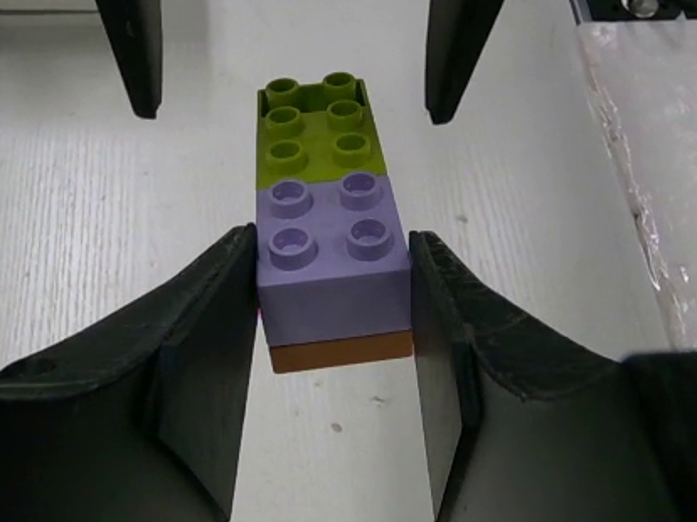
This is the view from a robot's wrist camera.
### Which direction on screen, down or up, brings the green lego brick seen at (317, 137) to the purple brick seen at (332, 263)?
down

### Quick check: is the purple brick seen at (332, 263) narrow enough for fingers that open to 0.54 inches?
no

